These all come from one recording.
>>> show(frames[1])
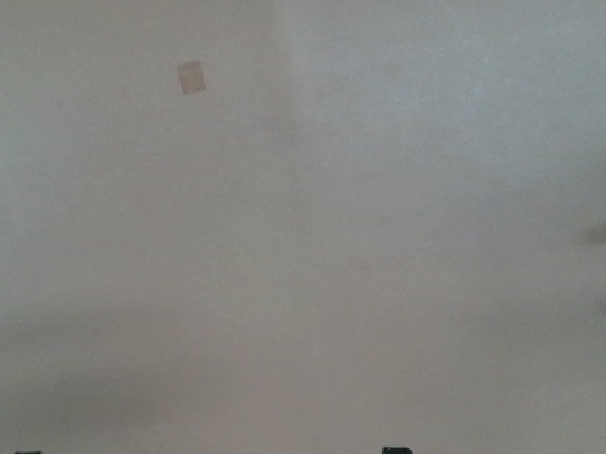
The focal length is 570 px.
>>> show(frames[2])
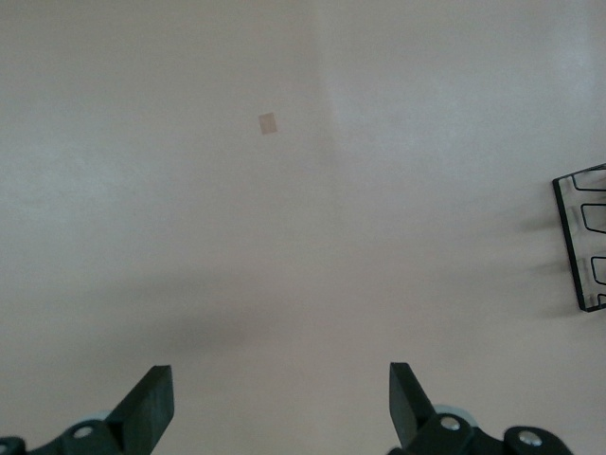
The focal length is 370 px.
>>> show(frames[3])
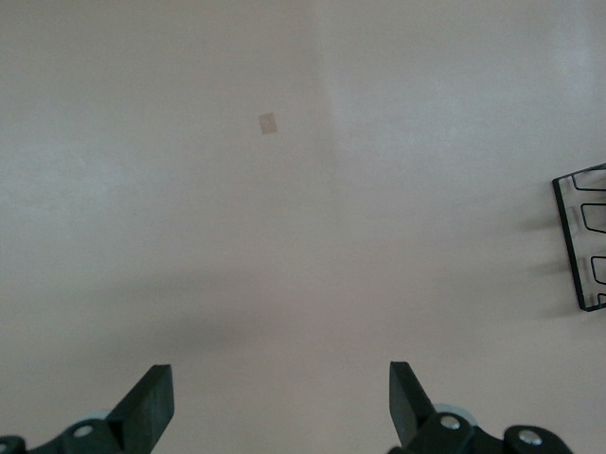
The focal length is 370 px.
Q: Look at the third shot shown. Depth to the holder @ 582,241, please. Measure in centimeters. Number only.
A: 59.0
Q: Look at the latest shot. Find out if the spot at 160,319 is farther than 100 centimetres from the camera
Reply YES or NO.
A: NO
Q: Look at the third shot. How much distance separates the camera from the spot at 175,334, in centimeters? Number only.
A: 59.4
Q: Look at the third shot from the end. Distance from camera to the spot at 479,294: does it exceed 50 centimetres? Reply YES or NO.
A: YES
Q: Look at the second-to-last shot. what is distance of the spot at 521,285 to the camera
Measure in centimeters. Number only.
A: 59.6
